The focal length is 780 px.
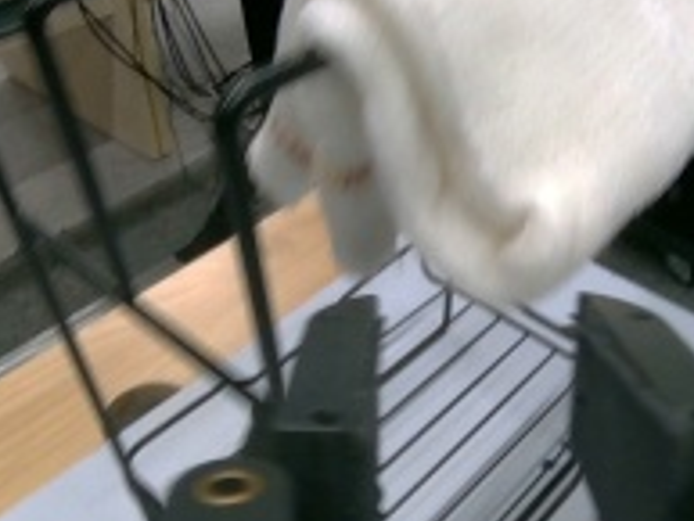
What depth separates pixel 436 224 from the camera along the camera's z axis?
13.5cm

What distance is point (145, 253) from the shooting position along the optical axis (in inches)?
58.28

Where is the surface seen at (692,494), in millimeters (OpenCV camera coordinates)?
(32, 22, 69)

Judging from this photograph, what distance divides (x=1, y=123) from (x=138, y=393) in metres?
1.57

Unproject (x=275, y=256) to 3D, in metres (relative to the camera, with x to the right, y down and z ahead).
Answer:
(-0.046, -0.002, 0.516)

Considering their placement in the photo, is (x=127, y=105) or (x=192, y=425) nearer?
(x=192, y=425)

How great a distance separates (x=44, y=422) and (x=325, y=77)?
0.35 m

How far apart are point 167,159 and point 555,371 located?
4.626 feet

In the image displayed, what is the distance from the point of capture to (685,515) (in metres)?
0.07

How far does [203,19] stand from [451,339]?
1.45 m

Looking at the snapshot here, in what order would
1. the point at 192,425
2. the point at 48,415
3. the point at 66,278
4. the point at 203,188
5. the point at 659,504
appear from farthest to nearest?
the point at 203,188
the point at 66,278
the point at 48,415
the point at 192,425
the point at 659,504

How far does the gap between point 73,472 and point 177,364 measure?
9.4 centimetres

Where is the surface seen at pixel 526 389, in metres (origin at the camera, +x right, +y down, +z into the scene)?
(0.096, 0.069, 0.408)

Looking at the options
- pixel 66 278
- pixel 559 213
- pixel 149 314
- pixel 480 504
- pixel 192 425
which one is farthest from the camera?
pixel 66 278

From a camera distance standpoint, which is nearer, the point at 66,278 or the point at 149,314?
the point at 149,314

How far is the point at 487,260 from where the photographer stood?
135mm

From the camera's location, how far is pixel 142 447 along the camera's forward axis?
0.38 m

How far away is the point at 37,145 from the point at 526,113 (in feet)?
5.82

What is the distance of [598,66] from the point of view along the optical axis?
14.1cm

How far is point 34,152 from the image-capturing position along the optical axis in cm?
173.4

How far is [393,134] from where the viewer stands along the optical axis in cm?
12.9

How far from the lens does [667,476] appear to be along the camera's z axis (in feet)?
0.23

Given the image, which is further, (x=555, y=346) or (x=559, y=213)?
(x=555, y=346)
